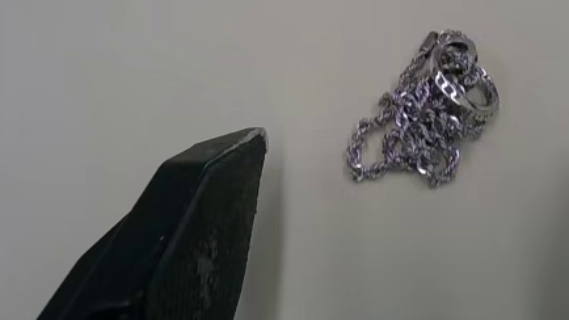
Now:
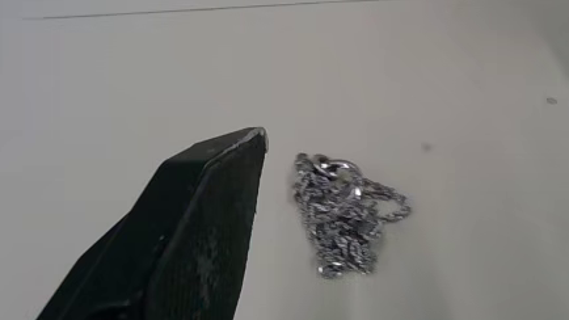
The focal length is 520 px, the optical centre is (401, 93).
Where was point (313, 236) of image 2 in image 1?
out of view
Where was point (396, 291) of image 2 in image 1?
out of view
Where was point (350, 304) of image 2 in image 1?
out of view
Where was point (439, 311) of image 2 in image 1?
out of view
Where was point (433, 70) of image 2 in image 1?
out of view
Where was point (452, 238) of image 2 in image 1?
out of view
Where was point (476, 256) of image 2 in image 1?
out of view
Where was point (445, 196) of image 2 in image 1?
out of view
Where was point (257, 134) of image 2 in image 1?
on the gripper
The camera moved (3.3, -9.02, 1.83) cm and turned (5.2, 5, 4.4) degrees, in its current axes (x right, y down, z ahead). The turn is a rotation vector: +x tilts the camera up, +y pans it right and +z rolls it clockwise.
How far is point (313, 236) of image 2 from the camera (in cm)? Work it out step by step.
Match in image 1: out of view, so can't triangulate
Depth ≈ 16.6 cm
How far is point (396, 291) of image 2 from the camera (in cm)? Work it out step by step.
Match in image 1: out of view, so can't triangulate
Depth ≈ 15.7 cm
